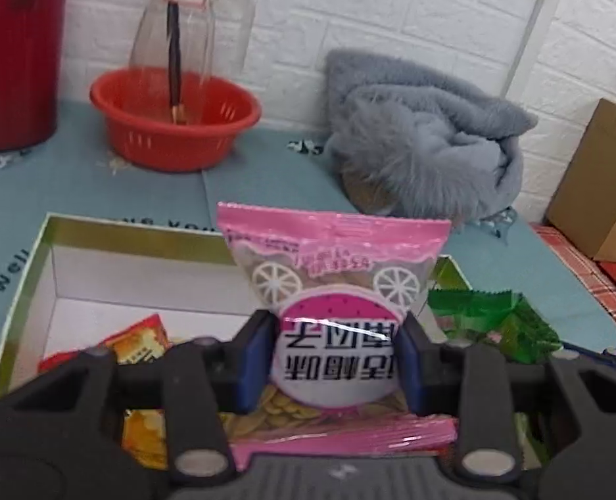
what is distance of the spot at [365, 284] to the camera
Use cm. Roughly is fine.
14 centimeters
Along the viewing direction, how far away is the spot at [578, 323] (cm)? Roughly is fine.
44 centimeters
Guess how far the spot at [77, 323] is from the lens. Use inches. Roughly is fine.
12 inches
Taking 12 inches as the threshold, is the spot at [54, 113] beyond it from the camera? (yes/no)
yes
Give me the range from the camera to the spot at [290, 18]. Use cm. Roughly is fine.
55 centimeters
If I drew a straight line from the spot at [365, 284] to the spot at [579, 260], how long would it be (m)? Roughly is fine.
0.73 meters
